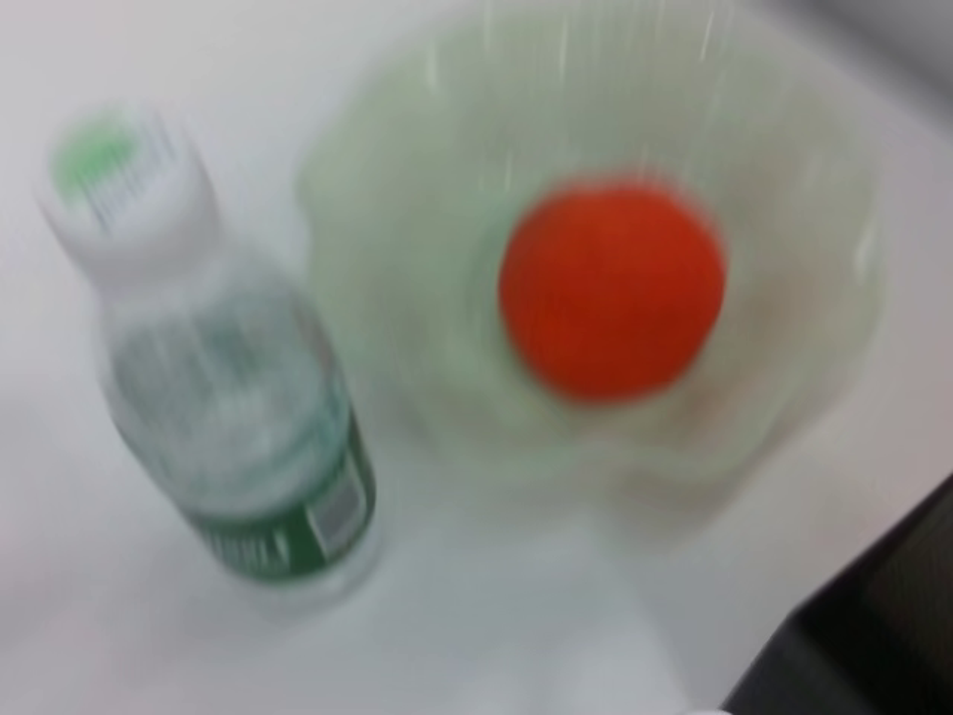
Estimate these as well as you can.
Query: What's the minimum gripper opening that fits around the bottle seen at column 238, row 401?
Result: about 5.5 cm
